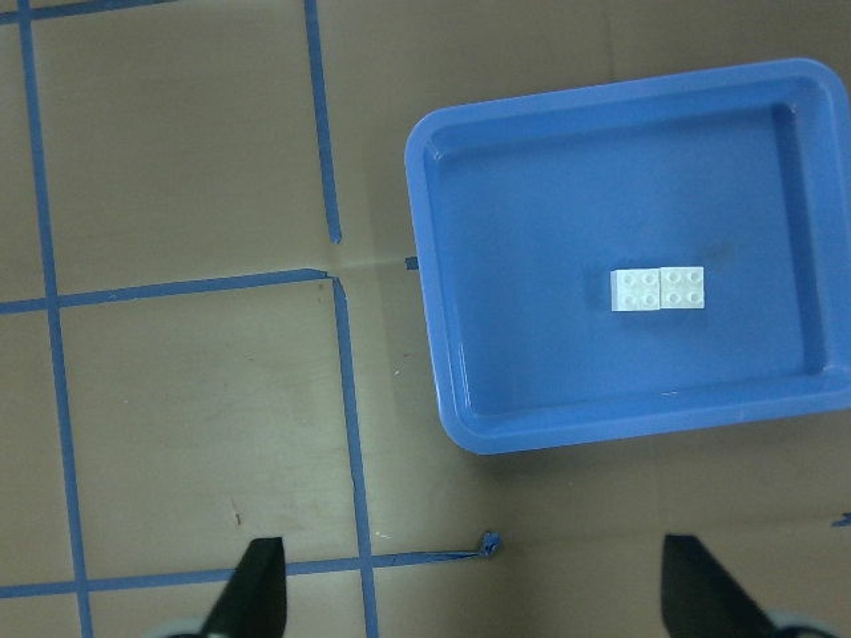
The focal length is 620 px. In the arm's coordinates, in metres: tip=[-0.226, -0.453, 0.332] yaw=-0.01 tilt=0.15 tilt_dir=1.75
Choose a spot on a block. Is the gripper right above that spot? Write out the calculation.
Block: pixel (633, 286)
Where the gripper would land: (460, 409)
Offset right in the picture ≈ 0.135 m
Offset up in the picture ≈ 0.092 m
Picture right, in the arm's axes = (cos(yaw), sin(yaw)) = (cos(-0.01), sin(-0.01)) = (1.000, -0.010)
Picture up, in the arm's axes = (-sin(yaw), cos(yaw)) = (0.010, 1.000)
Move = offset right × picture right + offset up × picture up = 0.135 × (1.000, -0.010) + 0.092 × (0.010, 1.000) = (0.136, 0.091) m
New position = tip + move = (-0.226, -0.453) + (0.136, 0.091) = (-0.090, -0.362) m
Distance to move = √(0.136² + 0.091²) = 0.164 m
Lined up (within 0.02 m)? 0.164 ≥ 0.02, so no
